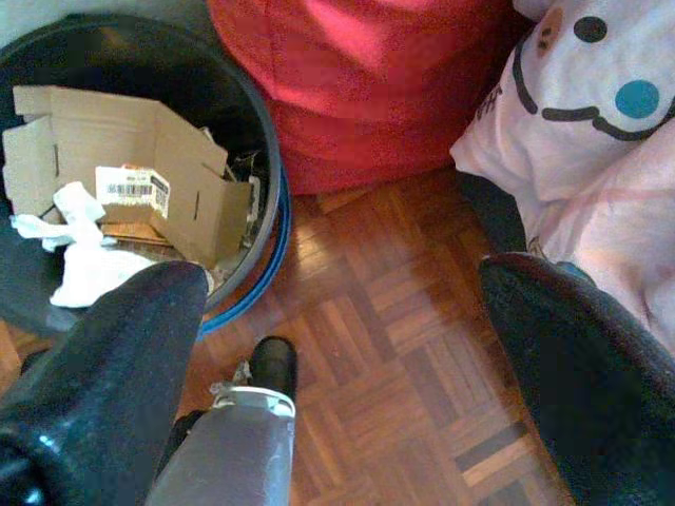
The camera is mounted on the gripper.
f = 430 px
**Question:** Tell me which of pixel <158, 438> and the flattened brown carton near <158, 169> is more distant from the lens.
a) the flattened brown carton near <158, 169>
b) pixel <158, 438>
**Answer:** a

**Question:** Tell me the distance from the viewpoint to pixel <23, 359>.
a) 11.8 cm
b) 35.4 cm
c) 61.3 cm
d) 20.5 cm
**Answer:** c

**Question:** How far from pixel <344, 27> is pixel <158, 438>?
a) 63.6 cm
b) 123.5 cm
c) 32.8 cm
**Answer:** c

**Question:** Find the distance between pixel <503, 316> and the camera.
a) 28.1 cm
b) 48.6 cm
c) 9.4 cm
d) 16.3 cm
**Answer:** c

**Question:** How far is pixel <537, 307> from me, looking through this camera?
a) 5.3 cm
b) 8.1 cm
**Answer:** b

